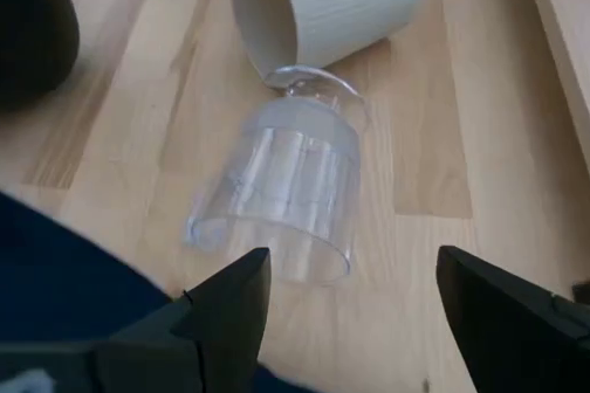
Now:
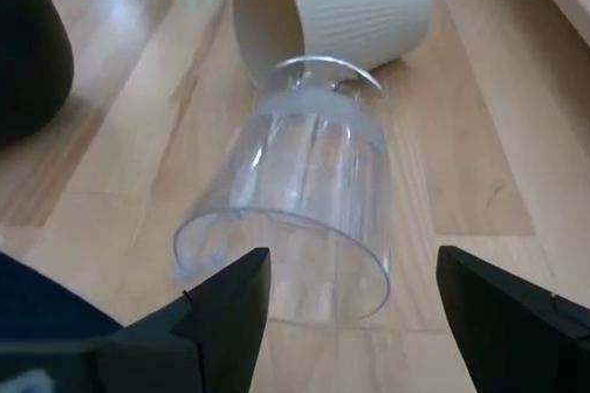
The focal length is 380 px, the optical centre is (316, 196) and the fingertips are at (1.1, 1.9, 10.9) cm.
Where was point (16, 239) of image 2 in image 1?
[48, 198]
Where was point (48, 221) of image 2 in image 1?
[73, 185]
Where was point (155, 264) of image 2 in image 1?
[168, 230]
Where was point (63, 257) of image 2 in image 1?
[91, 218]
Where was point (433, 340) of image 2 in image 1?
[382, 298]
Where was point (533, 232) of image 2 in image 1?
[471, 215]
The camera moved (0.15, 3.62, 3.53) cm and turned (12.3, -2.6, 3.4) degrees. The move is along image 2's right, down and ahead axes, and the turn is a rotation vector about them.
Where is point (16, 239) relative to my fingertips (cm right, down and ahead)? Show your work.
Same point in image 1: (48, 198)
Lens distortion: small
Without the rotation = (48, 198) rotated by (-12.3, 2.6, -3.4) degrees = (69, 295)
Parallax in y = 295 - 239 = 56 px
Pixels from centre = 295 - 196 = 99 px
Depth = (focal length * move down - pixels from centre * move ahead) / parallax = (380 * 3.62 - 99 * 3.53) / 56 = (1375.6 - 349.47) / 56 = 1026.13 / 56 = 18.3 cm
Right of the camera ≈ -14.6 cm
Down from the camera ≈ 2.1 cm
Offset = (right, down, depth) - fingertips = (-14.6, 2.1, 18.3) - (1.1, 1.9, 10.9) = (-15.7, 0.2, 7.4) cm
Would the fingertips close on that exact spot? no
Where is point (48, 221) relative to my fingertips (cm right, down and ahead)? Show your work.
Same point in image 1: (73, 185)
Lens distortion: small
Without the rotation = (73, 185) rotated by (-12.3, 2.6, -3.4) degrees = (94, 281)
Parallax in y = 281 - 221 = 60 px
Pixels from centre = 281 - 196 = 85 px
Depth = (focal length * move down - pixels from centre * move ahead) / parallax = (380 * 3.62 - 85 * 3.53) / 60 = (1375.6 - 300.05) / 60 = 1075.55 / 60 = 17.9 cm
Right of the camera ≈ -12.8 cm
Down from the camera ≈ 1.2 cm
Offset = (right, down, depth) - fingertips = (-12.8, 1.2, 17.9) - (1.1, 1.9, 10.9) = (-13.9, -0.7, 7.0) cm
Would the fingertips close on that exact spot? no
